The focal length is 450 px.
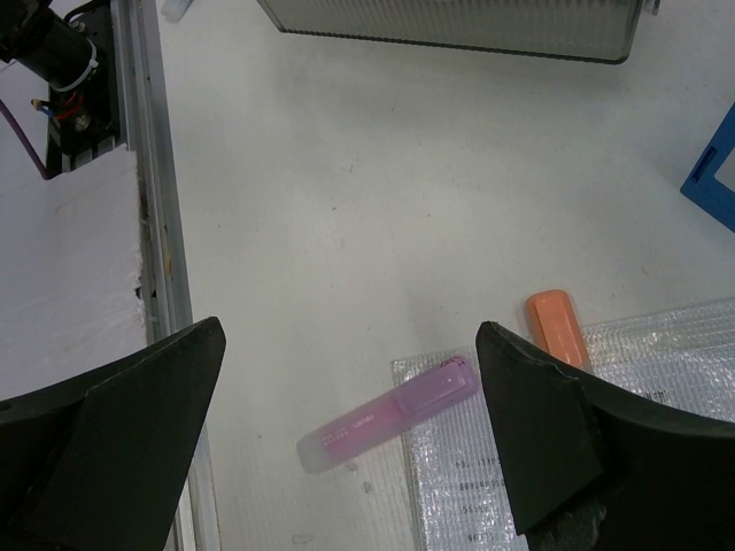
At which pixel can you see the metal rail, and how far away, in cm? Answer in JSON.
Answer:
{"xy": [155, 230], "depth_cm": 39.8}

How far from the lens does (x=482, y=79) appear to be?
322mm

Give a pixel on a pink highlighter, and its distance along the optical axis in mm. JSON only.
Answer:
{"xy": [391, 416], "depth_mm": 256}

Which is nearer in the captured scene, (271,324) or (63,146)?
(271,324)

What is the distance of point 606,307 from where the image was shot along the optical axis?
0.250 meters

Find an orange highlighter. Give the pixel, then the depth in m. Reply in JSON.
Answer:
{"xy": [556, 325], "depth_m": 0.238}

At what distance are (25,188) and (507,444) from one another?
0.562 meters

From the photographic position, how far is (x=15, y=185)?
490 millimetres

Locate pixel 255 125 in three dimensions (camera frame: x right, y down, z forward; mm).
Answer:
(-97, -135, 386)

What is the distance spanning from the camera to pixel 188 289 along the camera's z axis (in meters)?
0.360

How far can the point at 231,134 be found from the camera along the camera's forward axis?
0.393 m

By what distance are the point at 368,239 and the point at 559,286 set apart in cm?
12.8

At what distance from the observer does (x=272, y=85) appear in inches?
15.51

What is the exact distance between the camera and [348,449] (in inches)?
10.40

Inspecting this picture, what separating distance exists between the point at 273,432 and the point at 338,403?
49 mm

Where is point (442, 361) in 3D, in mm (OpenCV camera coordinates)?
(45, 48, 272)

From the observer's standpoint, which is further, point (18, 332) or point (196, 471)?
point (18, 332)

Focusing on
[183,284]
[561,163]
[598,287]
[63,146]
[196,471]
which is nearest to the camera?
[598,287]

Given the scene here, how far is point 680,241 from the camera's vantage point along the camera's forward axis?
0.247 metres

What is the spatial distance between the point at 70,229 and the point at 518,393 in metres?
0.460
